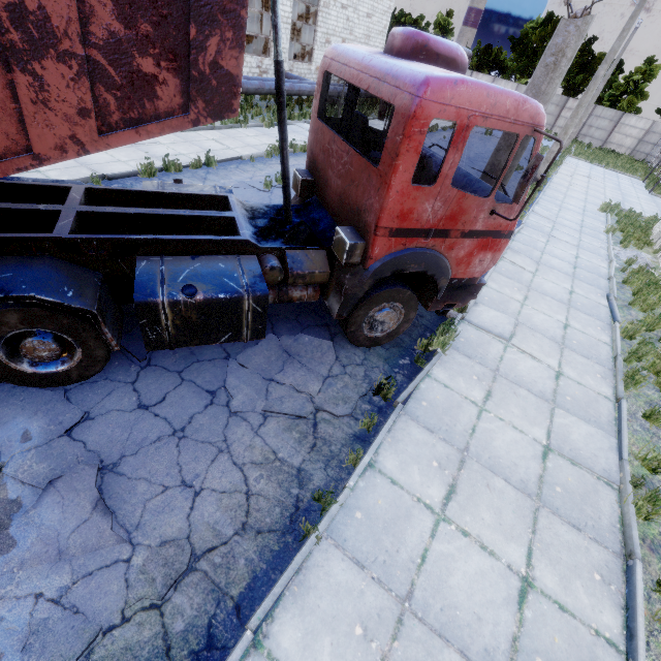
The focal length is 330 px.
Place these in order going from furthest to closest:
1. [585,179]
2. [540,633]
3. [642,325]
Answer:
[585,179], [642,325], [540,633]

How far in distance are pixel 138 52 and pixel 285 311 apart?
410 centimetres

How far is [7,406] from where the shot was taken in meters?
3.74

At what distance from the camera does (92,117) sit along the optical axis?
230cm

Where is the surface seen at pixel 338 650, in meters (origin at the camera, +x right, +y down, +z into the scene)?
(0.07, 2.74, 2.84)

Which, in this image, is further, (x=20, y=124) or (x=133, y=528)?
(x=133, y=528)

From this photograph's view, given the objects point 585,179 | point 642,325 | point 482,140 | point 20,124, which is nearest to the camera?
point 20,124

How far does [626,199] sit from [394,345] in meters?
23.1

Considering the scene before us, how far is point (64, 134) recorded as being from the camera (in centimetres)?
231

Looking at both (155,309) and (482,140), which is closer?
(155,309)

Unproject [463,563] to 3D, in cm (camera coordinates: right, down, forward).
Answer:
(142, 248, 353)

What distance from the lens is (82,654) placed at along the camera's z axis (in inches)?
98.7

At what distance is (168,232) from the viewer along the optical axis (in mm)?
4465

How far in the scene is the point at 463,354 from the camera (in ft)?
20.0

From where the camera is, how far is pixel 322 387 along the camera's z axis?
16.0ft

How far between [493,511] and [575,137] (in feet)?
163

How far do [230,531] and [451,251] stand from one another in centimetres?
430

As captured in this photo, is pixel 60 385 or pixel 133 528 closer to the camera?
pixel 133 528

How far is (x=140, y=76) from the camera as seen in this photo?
2.27 m

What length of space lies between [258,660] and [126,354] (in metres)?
3.79

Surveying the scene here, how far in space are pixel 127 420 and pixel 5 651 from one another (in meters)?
1.97

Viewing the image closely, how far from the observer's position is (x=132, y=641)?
2633 millimetres

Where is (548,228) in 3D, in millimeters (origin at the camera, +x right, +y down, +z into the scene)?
(8355, -3891, 12641)
